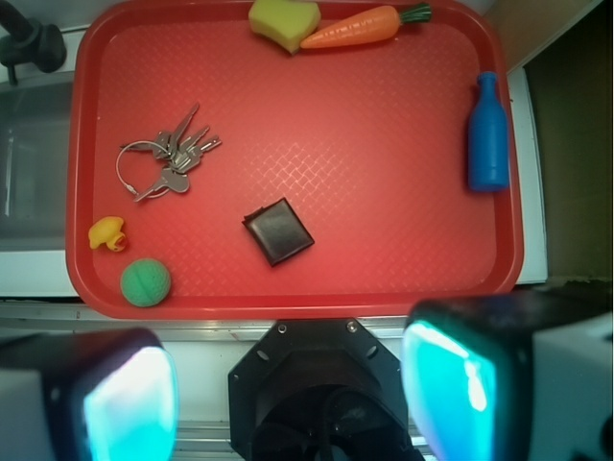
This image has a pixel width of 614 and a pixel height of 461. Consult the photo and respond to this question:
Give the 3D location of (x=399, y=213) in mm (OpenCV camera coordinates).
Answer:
(101, -20, 295)

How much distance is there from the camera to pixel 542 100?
0.959 feet

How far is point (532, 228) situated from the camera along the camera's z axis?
11.80 inches

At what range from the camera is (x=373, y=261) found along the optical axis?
0.956ft

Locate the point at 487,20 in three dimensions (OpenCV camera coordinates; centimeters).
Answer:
(20.3, -22.1, 30.1)

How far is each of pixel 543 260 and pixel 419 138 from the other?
17.5cm

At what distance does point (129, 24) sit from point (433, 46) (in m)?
0.306

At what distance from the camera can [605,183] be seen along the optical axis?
236 mm

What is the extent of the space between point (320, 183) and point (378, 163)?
0.191 feet

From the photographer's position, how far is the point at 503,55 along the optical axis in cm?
29.1

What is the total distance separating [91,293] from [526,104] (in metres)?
0.458

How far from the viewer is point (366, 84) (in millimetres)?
302

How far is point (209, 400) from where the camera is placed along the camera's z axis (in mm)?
284

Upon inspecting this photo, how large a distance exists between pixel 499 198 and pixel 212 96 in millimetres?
288

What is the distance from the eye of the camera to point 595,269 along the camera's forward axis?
9.91 inches

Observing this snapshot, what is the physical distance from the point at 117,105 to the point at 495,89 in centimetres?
36.3

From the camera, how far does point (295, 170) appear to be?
0.965ft

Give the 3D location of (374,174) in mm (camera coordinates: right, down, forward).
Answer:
(78, -57, 296)
